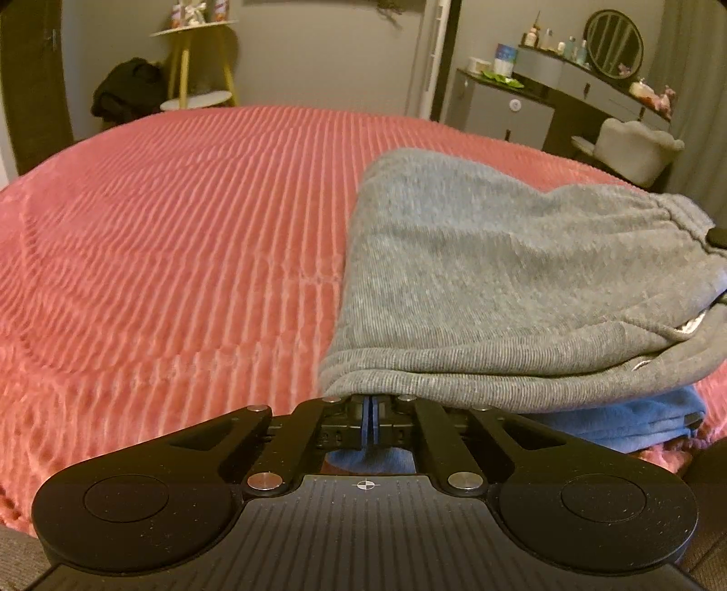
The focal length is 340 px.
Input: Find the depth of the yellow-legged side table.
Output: 1.45 m from the camera.
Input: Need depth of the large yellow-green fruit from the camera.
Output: This image doesn't seem to have a large yellow-green fruit in it.
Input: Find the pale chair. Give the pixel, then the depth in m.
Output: [631, 150], 1.13 m
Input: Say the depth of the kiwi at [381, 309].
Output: This photo doesn't show any kiwi.
